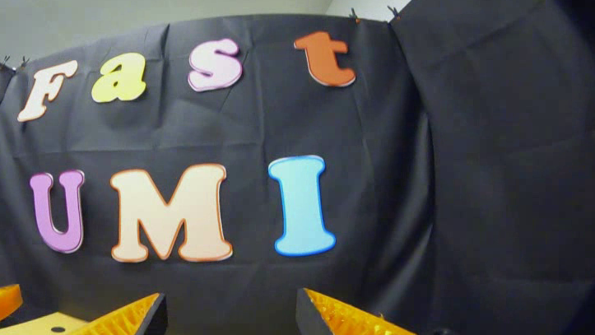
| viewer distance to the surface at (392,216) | 743 mm |
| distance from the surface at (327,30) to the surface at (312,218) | 793 mm |
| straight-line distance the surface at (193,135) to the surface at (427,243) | 831 mm |
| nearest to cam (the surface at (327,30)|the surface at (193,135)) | the surface at (193,135) |
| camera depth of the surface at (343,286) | 679 mm |
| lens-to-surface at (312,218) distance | 709 mm |
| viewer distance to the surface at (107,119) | 684 mm |
